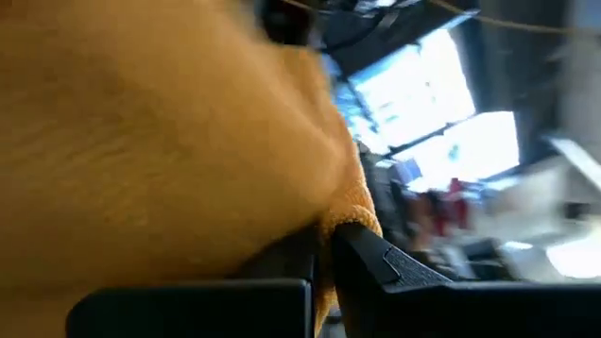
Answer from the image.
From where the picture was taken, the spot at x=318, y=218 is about 0.09 meters away.
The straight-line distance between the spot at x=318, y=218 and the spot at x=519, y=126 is 4.11 meters.
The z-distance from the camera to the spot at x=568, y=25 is 2.90 meters.
